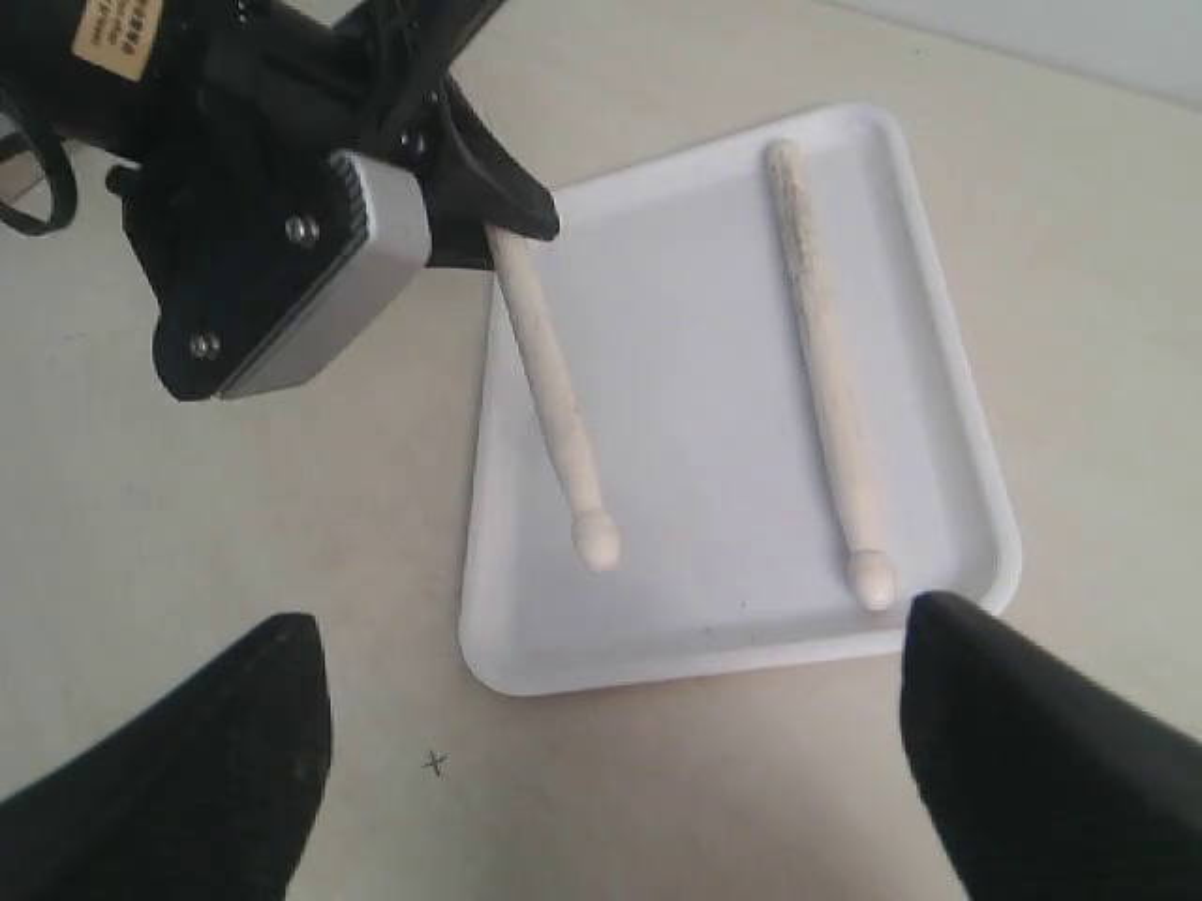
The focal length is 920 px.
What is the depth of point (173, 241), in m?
0.205
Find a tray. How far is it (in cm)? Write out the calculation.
Location: (714, 599)
Edge pixels: (473, 492), (964, 348)
Apparent span = sqrt((964 - 473)^2 + (492 - 348)^2) = 512 px
Real span ≈ 20.2 cm
Distance = focal length * real span / apparent span = 920 * 20.2 / 512 = 36.3 cm
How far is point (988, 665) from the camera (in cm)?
9.6
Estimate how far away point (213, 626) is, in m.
0.411
